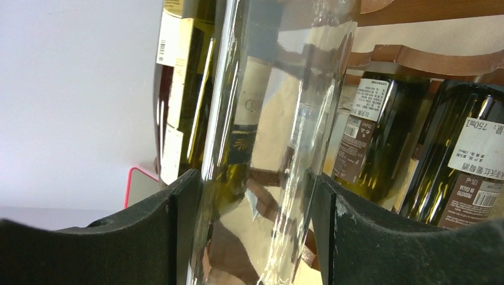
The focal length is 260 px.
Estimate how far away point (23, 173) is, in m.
0.69
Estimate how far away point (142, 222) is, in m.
0.07
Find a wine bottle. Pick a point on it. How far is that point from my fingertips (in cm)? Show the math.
Where the fingertips would meet: at (254, 173), depth ≈ 15.0 cm
Wine bottle: at (389, 96), depth ≈ 28.5 cm
Ahead = object depth - fingertip depth = 28.5 - 15.0 = 13.5 cm
Right of the fingertips ≈ 14.9 cm
Down from the fingertips ≈ -7.1 cm
Distance = √(ahead² + right² + down²) = √(13.5² + 14.9² + (-7.1)²) = 21.3 cm
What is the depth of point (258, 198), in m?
0.12
